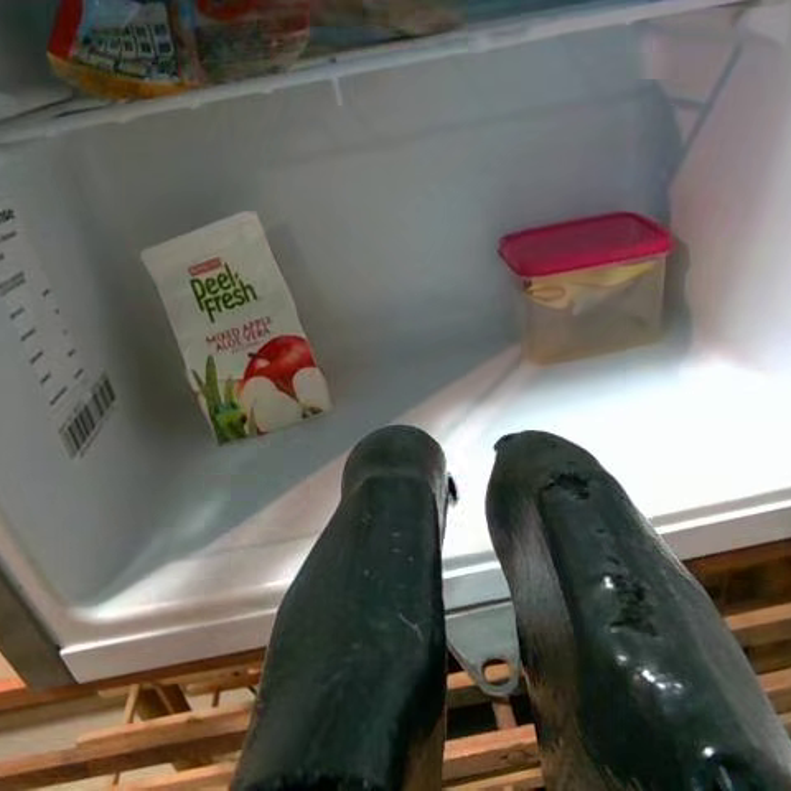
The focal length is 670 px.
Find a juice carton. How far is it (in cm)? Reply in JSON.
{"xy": [243, 322], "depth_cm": 39.0}
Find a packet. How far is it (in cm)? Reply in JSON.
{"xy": [137, 40], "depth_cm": 30.9}
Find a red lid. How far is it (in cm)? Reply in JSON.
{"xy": [585, 244], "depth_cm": 41.7}
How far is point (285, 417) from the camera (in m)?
0.404
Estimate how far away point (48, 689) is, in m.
0.318
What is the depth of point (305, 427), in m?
0.401
